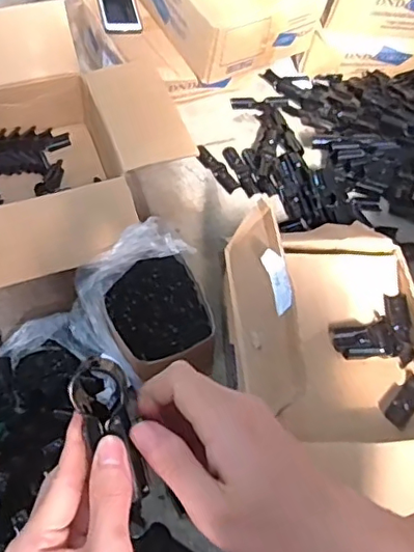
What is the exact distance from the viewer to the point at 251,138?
1.23m

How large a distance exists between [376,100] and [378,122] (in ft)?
0.26

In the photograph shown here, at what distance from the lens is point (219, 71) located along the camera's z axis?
3.736ft

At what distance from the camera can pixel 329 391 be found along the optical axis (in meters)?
0.86

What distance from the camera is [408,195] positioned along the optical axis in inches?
45.32

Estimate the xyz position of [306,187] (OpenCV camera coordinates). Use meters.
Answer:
(0.186, -0.169, 1.122)

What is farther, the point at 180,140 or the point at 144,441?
the point at 180,140

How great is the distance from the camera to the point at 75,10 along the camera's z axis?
136.5 cm

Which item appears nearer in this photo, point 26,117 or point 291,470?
point 291,470

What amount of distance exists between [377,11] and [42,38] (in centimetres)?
67.2

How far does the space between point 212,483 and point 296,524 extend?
2.09 inches

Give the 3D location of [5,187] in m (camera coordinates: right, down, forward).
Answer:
(-0.371, -0.163, 1.052)

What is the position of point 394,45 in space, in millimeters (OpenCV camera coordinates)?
(400, -497, 1281)

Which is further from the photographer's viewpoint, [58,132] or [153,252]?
[58,132]

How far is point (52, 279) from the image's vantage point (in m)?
0.98

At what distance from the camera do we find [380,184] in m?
1.15

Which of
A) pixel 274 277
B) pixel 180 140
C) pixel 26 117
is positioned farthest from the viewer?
pixel 26 117

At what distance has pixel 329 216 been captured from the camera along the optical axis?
111.0 centimetres

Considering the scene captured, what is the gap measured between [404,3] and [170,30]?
47.0 cm

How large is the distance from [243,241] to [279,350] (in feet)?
0.66

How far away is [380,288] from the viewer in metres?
0.94

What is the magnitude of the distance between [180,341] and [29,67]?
61.1 centimetres

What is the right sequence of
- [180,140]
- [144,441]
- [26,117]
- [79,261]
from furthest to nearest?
[26,117]
[180,140]
[79,261]
[144,441]
